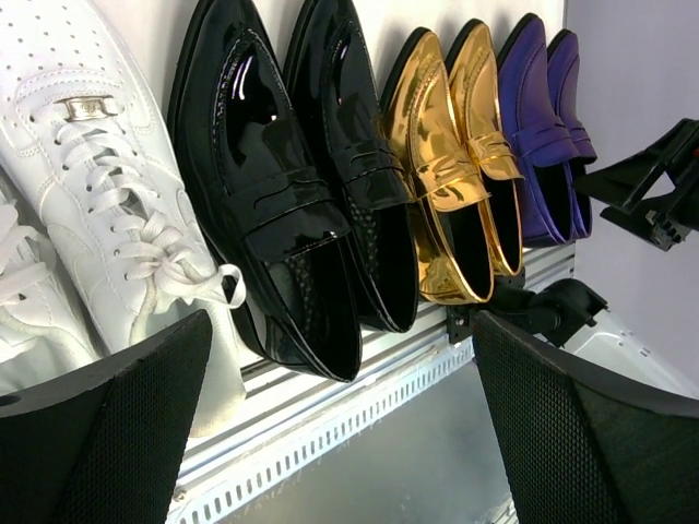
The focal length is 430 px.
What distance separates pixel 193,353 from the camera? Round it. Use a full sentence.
Along the camera's viewing axis, pixel 193,353 is 5 inches out.
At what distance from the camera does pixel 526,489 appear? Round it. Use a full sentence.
Pixel 526,489 lies at roughly 4 inches from the camera.
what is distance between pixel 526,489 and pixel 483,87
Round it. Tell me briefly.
Straight-line distance, pixel 526,489 to pixel 483,87: 18 inches.
